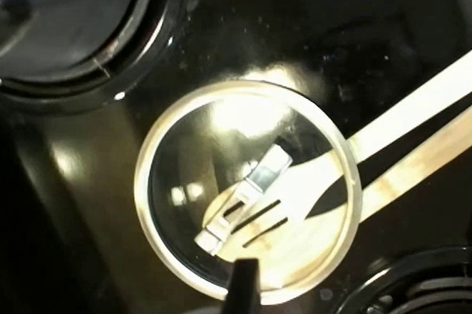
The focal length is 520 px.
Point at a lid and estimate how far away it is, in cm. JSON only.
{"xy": [242, 131], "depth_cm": 39.2}
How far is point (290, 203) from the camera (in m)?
0.403
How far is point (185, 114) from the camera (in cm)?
39.0
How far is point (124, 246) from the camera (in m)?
0.432
